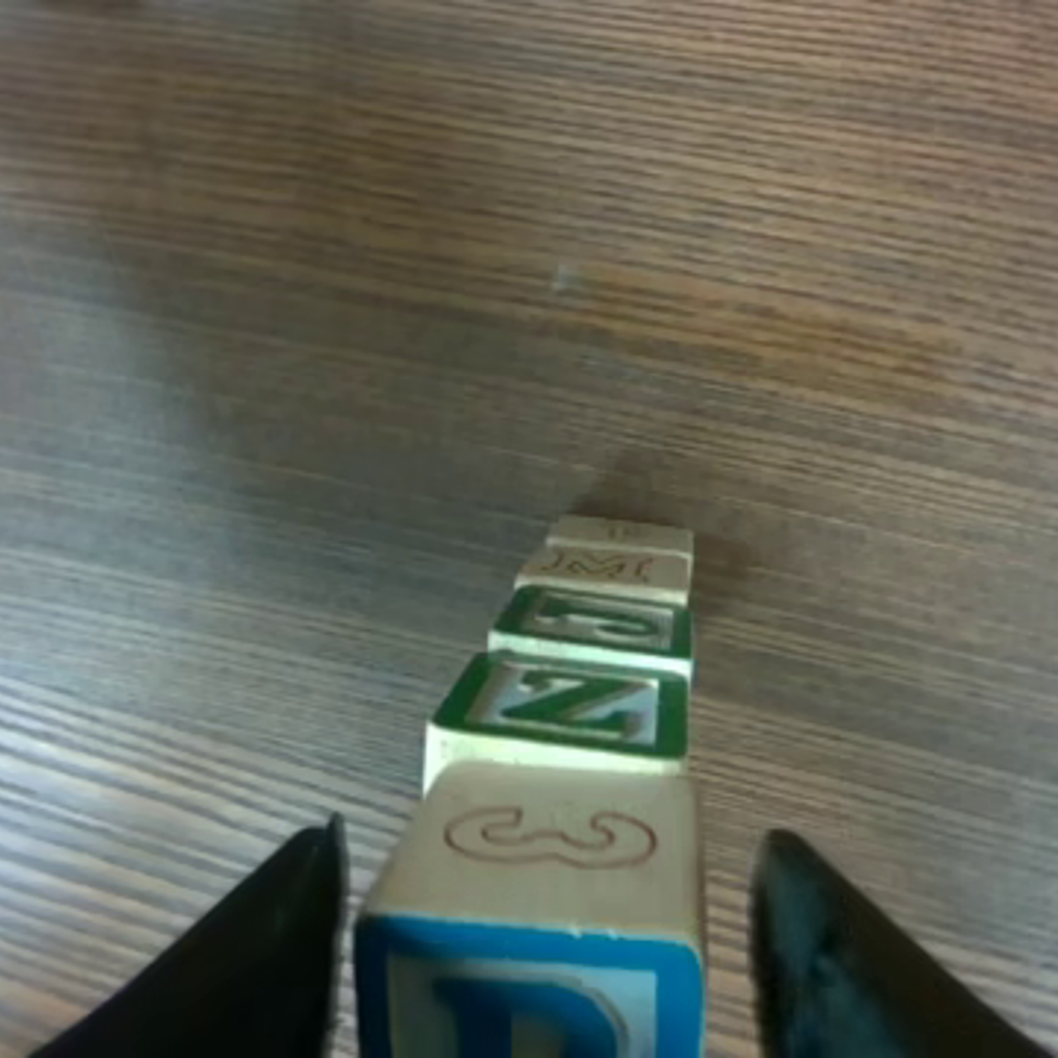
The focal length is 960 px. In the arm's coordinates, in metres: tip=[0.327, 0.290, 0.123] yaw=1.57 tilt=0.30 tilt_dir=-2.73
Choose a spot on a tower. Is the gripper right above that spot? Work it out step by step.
Tower: at (536, 771)
Spot straight below the gripper: (547, 877)
Error right in the image ≈ -0.003 m
Error up in the image ≈ 0.006 m
Image right, in the arm's axes = (cos(yaw), sin(yaw)) = (cos(1.57), sin(1.57)) = (0.001, 1.000)
Image up, in the arm's axes = (-sin(yaw), cos(yaw)) = (-1.000, 0.001)
Move = error right * image right + error up * image up = -0.003 * (0.001, 1.000) + 0.006 * (-1.000, 0.001) = (-0.006, -0.003) m
New position = tip + move = (0.327, 0.290) + (-0.006, -0.003) = (0.321, 0.287) m
Distance to move = sqrt((-0.006)^2 + (-0.003)^2) = 0.007 m
Lined up (within 0.02 m)? 0.007 < 0.02, so yes
